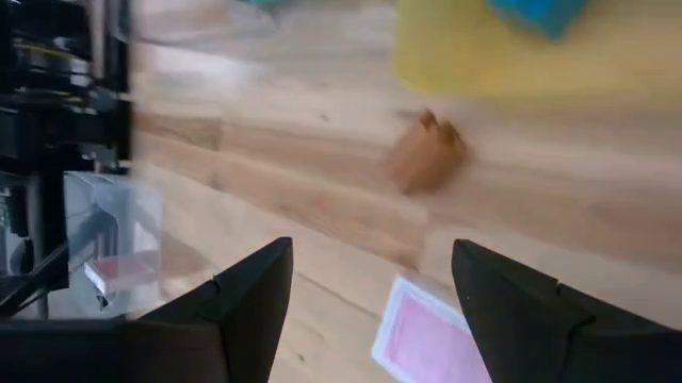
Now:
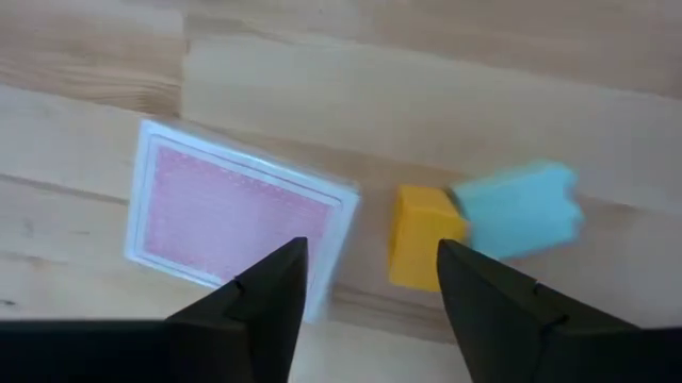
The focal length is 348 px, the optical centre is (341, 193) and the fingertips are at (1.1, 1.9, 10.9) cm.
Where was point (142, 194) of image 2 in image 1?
[389, 318]
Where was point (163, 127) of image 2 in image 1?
[408, 282]
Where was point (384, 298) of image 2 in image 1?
out of view
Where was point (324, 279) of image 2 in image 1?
out of view
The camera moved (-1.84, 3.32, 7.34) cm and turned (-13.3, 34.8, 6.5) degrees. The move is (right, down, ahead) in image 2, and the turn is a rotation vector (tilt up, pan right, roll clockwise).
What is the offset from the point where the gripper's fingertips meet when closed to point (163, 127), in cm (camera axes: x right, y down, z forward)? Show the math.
Same point in image 1: (408, 282)
Lens distortion: small
With the camera's turn undone = (408, 282) rotated by (13.3, -34.8, -6.5) degrees = (193, 204)
Parallax in y = 204 − 127 = 77 px
Pixels from centre = 204 − 193 = 11 px
Depth = (focal length × move down − pixels from centre × move ahead) ÷ parallax = (348 × 3.32 − 11 × 7.34) ÷ 77 = (1155.36 − 80.74) ÷ 77 = 1074.62 ÷ 77 = 14.0 cm
Right of the camera = (x − centre x) × depth ÷ focal length = (163 − 341) × 14.0 ÷ 348 = -7.2 cm
Down from the camera = (y − centre y) × depth ÷ focal length = (127 − 193) × 14.0 ÷ 348 = -2.7 cm
Offset = (right, down, depth) − fingertips = (-7.2, -2.7, 14.0) − (1.1, 1.9, 10.9) = (-8.3, -4.6, 3.1) cm
Would the fingertips close on that exact spot? no
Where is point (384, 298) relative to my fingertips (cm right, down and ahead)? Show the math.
Same point in image 1: out of view, so can't triangulate
Estimated depth ≈ 16.8 cm
Right of the camera = (x − centre x) × depth ÷ focal length = (384 − 341) × 16.8 ÷ 348 = 2.1 cm
Down from the camera = (y − centre y) × depth ÷ focal length = (298 − 193) × 16.8 ÷ 348 = 5.1 cm
Offset = (right, down, depth) − fingertips = (2.1, 5.1, 16.8) − (1.1, 1.9, 10.9) = (1.0, 3.2, 5.9) cm
Would the fingertips close on that exact spot? no
